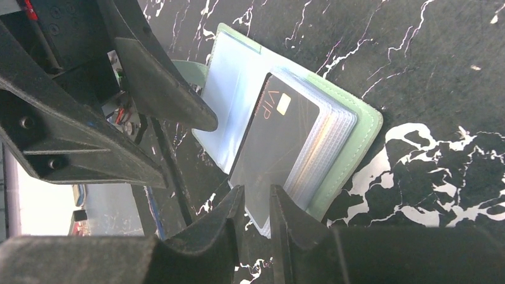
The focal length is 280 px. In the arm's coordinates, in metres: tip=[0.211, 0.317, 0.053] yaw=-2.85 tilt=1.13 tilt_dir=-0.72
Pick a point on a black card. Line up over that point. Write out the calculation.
Black card: at (284, 115)
Where the gripper would land: (302, 184)
Offset right in the picture ≈ 0.005 m, after correcting for the viewing angle (in raw pixels, the point is left of the landing spot)
Offset up in the picture ≈ 0.041 m
Picture right, in the arm's axes = (cos(yaw), sin(yaw)) = (cos(-2.85), sin(-2.85)) = (-0.958, -0.287)
Picture up, in the arm's axes = (-sin(yaw), cos(yaw)) = (0.287, -0.958)
Move = offset right * picture right + offset up * picture up = 0.005 * (-0.958, -0.287) + 0.041 * (0.287, -0.958) = (0.007, -0.041) m
New position = tip + move = (0.211, 0.317) + (0.007, -0.041) = (0.218, 0.276) m
Length of the move = sqrt(0.007^2 + (-0.041)^2) = 0.042 m
Lined up before moving (within 0.02 m)? 0.042 >= 0.02, so no
